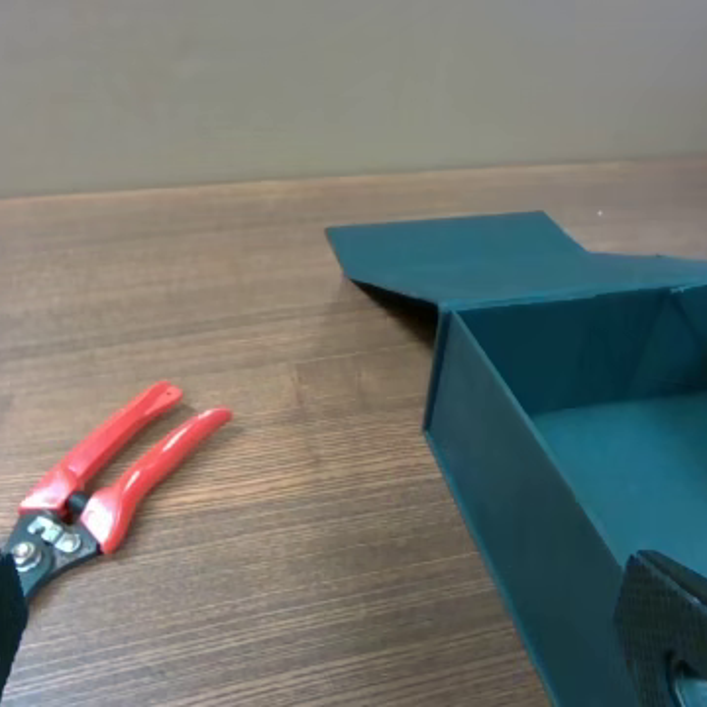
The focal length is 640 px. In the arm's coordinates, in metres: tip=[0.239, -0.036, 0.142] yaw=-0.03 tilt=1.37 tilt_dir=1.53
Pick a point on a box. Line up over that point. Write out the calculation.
Box: at (674, 413)
Where the gripper would land: below the picture
Offset right in the picture ≈ 0.203 m
Offset up in the picture ≈ 0.209 m
Picture right, in the arm's axes = (cos(yaw), sin(yaw)) = (cos(-0.03), sin(-0.03)) = (1.000, -0.030)
Picture up, in the arm's axes = (-sin(yaw), cos(yaw)) = (0.030, 1.000)
Move = offset right * picture right + offset up * picture up = 0.203 * (1.000, -0.030) + 0.209 * (0.030, 1.000) = (0.209, 0.203) m
Goal = tip + move = (0.239, -0.036) + (0.209, 0.203) = (0.448, 0.167) m
Length of the move = sqrt(0.209^2 + 0.203^2) = 0.291 m
Lined up before the move (within 0.02 m)? 0.291 >= 0.02, so no
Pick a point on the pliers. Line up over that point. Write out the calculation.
Pliers: at (69, 531)
Where the gripper would land: below the picture
Offset right in the picture ≈ -0.107 m
Offset up in the picture ≈ 0.118 m
Picture right, in the arm's axes = (cos(yaw), sin(yaw)) = (cos(-0.03), sin(-0.03)) = (1.000, -0.030)
Picture up, in the arm's axes = (-sin(yaw), cos(yaw)) = (0.030, 1.000)
Move = offset right * picture right + offset up * picture up = -0.107 * (1.000, -0.030) + 0.118 * (0.030, 1.000) = (-0.103, 0.121) m
Goal = tip + move = (0.239, -0.036) + (-0.103, 0.121) = (0.136, 0.085) m
Length of the move = sqrt((-0.103)^2 + 0.121^2) = 0.159 m
Lined up before the move (within 0.02 m)? 0.159 >= 0.02, so no
